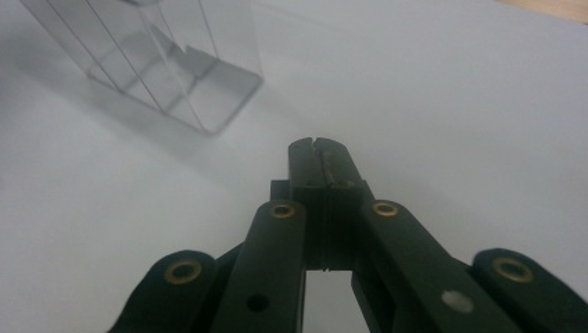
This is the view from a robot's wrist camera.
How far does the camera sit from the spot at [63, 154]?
From the viewpoint of this photo, the spot at [63, 154] is 18.8 centimeters away.
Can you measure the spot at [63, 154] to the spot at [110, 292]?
In the real scene, the spot at [63, 154] and the spot at [110, 292] are separated by 9.9 centimeters, point to point.
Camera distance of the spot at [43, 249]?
The z-distance from the camera to the spot at [43, 249] is 15.7 centimeters.
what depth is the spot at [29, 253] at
The camera sees the spot at [29, 253] at a depth of 15.6 centimeters.
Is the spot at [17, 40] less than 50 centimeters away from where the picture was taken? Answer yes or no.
Yes
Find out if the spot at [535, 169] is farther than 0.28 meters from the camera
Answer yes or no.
No
